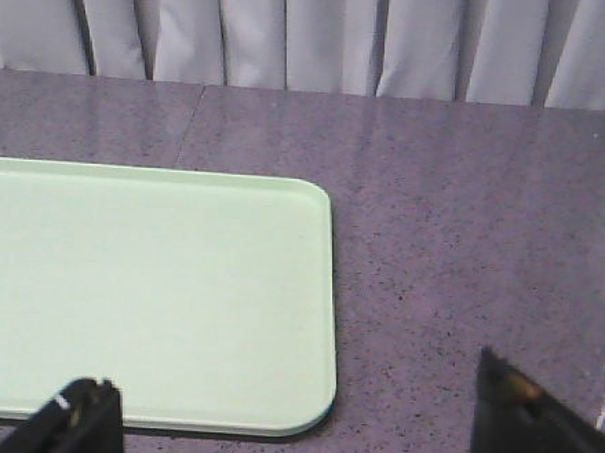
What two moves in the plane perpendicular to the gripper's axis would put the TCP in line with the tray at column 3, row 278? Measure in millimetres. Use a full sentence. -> It's 188 mm to the left and 113 mm down in the gripper's frame.
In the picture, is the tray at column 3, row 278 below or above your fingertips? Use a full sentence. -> The tray at column 3, row 278 appears above the fingertips in the picture.
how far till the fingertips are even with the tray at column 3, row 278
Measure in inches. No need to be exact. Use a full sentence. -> The axial distance from the jaws to the tray at column 3, row 278 is 12 in.
